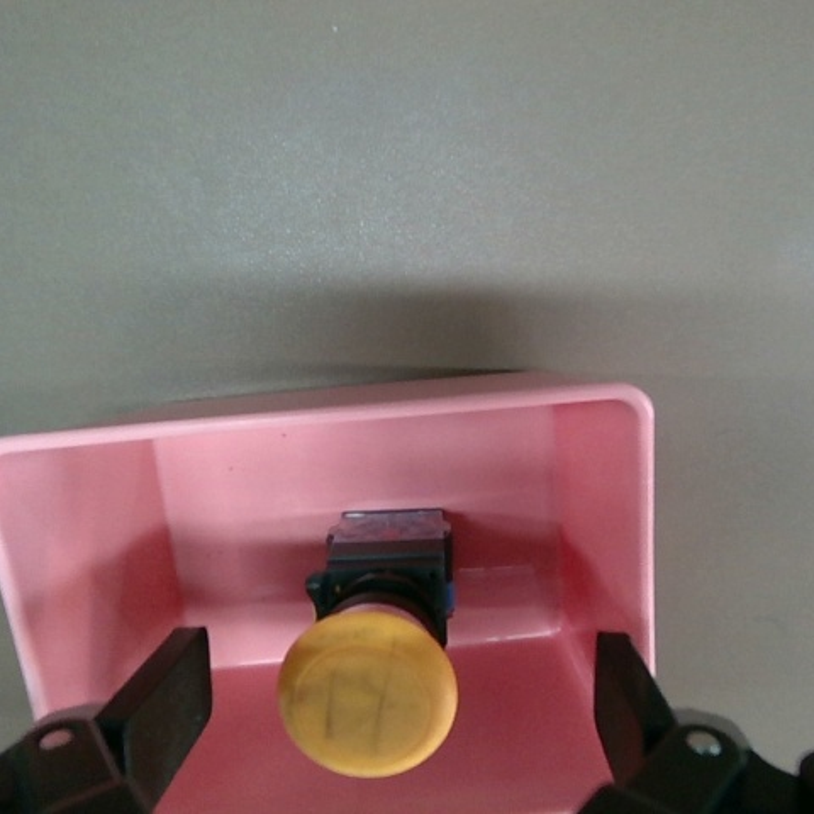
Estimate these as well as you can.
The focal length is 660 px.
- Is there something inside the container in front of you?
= Yes, there is.
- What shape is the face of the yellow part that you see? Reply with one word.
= Round
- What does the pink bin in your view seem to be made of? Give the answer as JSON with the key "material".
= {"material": "plastic"}
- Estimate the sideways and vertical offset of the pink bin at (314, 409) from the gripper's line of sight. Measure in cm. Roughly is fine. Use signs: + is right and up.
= -2, +6
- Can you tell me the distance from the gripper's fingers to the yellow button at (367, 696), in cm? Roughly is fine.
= 3
